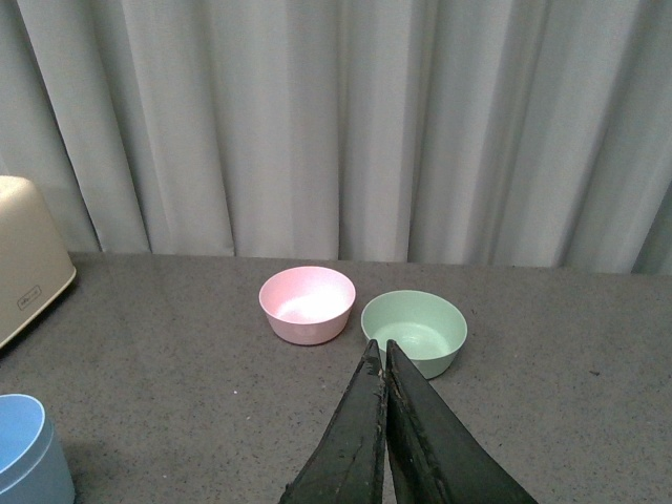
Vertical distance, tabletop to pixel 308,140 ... 19.9 cm
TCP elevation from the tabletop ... 28.5 cm
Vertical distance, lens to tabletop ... 35.6 cm
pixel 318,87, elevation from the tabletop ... 26.8 cm
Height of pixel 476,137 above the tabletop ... 20.0 cm
